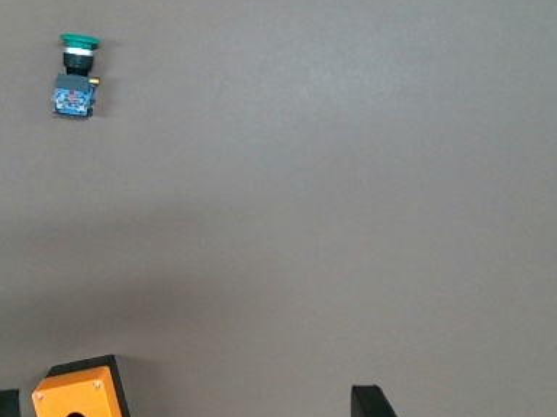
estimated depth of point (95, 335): 23.1 inches
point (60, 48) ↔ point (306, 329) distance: 15.3 inches
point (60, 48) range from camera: 21.4 inches
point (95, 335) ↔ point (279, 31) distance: 14.6 inches
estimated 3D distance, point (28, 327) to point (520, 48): 23.1 inches
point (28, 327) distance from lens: 22.8 inches
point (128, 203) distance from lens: 22.4 inches
